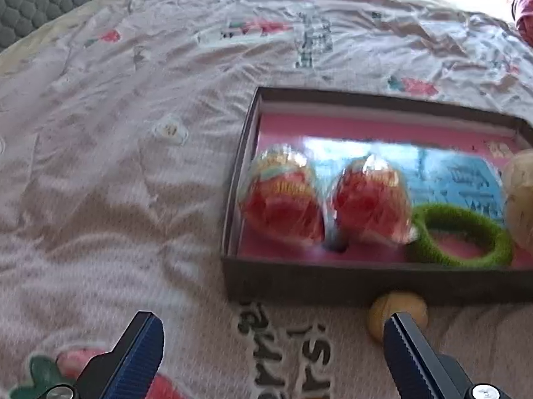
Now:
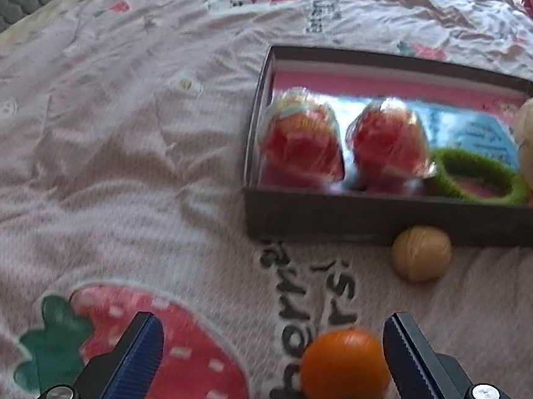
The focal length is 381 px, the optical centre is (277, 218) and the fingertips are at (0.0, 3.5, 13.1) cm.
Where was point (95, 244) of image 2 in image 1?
[79, 305]
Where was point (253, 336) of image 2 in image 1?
out of view
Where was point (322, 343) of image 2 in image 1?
out of view
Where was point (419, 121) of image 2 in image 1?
[402, 180]
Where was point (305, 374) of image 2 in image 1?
out of view
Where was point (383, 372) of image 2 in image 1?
out of view
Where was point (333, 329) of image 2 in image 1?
[306, 396]
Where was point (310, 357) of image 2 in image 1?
out of view
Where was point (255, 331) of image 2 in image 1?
[231, 398]
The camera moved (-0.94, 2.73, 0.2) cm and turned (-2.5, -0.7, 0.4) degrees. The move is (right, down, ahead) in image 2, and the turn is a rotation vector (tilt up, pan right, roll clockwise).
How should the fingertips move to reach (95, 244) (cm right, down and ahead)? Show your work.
In image 1: (79, 305)
Lens distortion: too large to triangulate
Depth by eye ≈ 19.4 cm
Right of the camera ≈ -10.1 cm
Down from the camera ≈ 1.4 cm
Offset = (right, down, depth) − fingertips = (-10.1, 1.4, 19.4) − (0.0, 3.5, 13.1) = (-10.1, -2.1, 6.3) cm
Is that point where the fingertips would close? no
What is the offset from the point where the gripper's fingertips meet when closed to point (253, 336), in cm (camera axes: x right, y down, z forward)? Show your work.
In image 1: out of view, so can't triangulate
Depth by eye ≈ 16.8 cm
Right of the camera ≈ -1.1 cm
Down from the camera ≈ 5.4 cm
Offset = (right, down, depth) − fingertips = (-1.1, 5.4, 16.8) − (0.0, 3.5, 13.1) = (-1.1, 1.9, 3.7) cm
Is that point where the fingertips would close? no
